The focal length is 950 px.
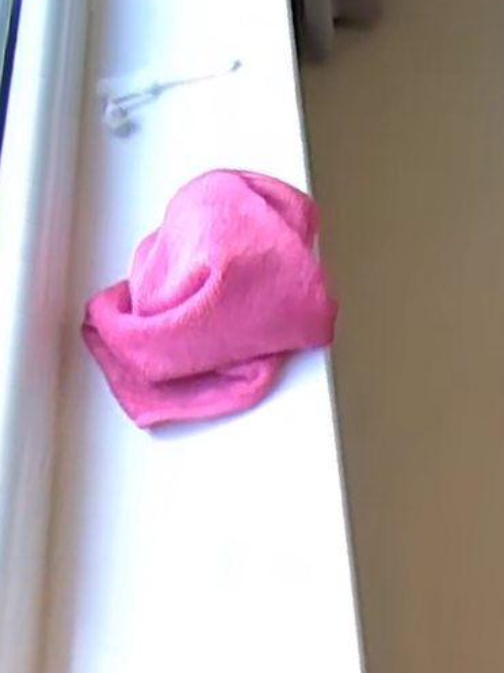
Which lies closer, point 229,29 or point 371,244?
point 229,29

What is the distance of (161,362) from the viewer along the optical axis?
1.433ft

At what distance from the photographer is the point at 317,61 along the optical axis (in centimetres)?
211.1

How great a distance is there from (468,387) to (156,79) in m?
1.98

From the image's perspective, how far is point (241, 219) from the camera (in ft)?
1.48

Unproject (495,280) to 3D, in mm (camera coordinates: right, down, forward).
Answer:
(589, -136, 2277)

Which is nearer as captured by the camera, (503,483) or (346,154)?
(346,154)

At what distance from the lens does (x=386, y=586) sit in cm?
259.9

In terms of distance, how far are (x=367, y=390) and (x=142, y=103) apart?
1.92 metres

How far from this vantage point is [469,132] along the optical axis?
213.5cm

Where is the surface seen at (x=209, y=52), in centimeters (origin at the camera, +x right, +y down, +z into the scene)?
(-2.5, -17.3, 59.5)

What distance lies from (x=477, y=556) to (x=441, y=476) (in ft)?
0.84

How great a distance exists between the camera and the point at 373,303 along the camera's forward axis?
2.35 metres

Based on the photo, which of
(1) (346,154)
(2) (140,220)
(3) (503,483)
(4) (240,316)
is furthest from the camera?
(3) (503,483)

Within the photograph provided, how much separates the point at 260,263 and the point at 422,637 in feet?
7.83

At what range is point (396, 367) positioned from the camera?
243.4 cm

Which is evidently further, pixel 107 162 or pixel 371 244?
pixel 371 244

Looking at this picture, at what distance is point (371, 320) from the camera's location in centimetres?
239.4

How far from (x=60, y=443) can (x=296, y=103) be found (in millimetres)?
245

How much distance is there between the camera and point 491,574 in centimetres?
258.7

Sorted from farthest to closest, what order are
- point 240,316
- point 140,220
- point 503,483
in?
point 503,483 → point 140,220 → point 240,316

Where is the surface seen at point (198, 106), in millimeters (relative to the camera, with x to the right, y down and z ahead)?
(-31, -137, 582)

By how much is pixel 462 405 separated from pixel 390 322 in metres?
0.31
